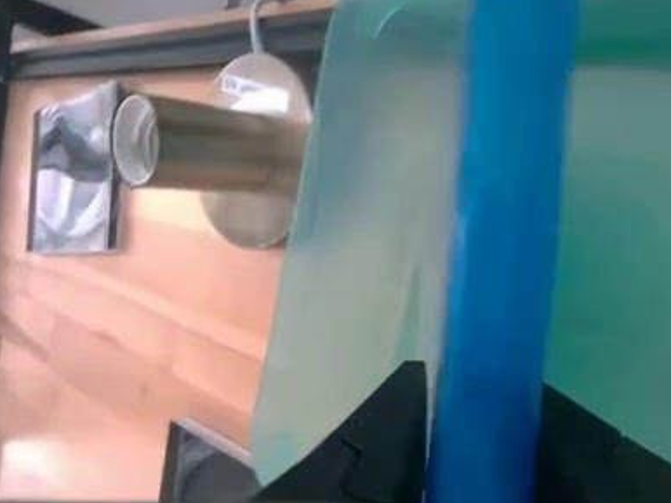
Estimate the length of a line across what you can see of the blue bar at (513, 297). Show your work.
True span ~ 1.3 cm
Opposite edges: (449, 292), (549, 301)
Span in the image = sqrt((549 - 449)**2 + (301 - 292)**2) = 100 px
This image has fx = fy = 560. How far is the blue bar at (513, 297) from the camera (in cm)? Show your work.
Distance = focal length * true span / span in the image = 560 * 1.3 / 100 = 7.3 cm
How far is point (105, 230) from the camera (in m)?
0.414
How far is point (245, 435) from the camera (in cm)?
31.1
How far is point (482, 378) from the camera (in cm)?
7.2
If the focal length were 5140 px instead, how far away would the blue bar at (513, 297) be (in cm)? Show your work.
Distance = focal length * true span / span in the image = 5140 * 1.3 / 100 = 66.8 cm
